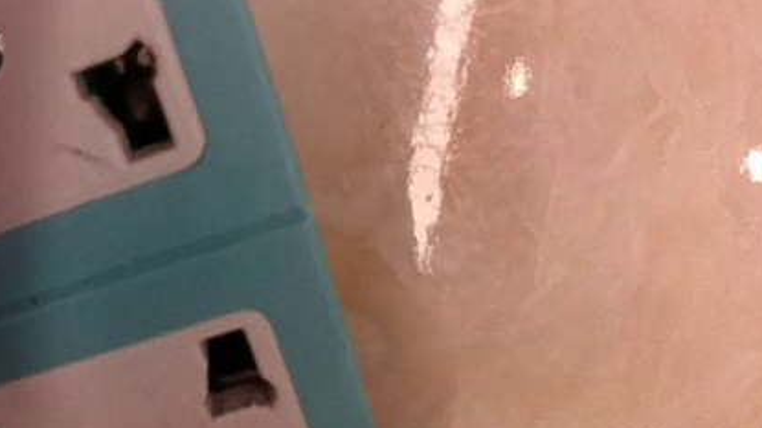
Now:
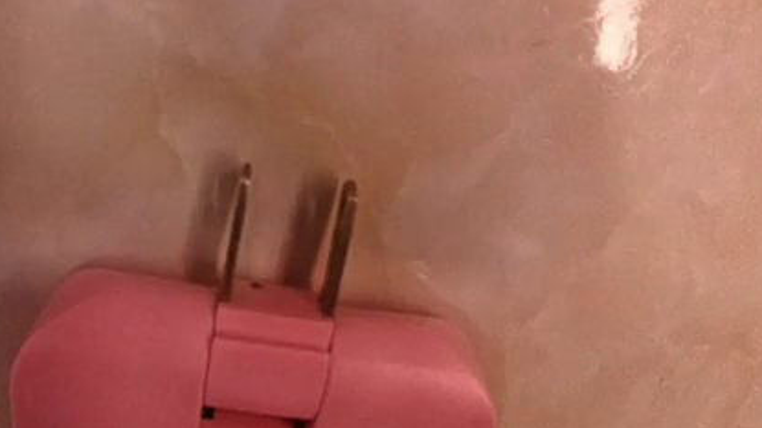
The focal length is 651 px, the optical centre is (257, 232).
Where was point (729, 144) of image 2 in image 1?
out of view
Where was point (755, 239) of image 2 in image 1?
out of view
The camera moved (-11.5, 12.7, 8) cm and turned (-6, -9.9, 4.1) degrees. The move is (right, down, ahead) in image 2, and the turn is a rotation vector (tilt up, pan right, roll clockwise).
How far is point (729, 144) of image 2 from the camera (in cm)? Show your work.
In image 1: out of view, so can't triangulate
Depth by eye ≈ 7.6 cm
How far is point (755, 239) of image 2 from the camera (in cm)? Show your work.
In image 1: out of view, so can't triangulate
Depth by eye ≈ 8.3 cm
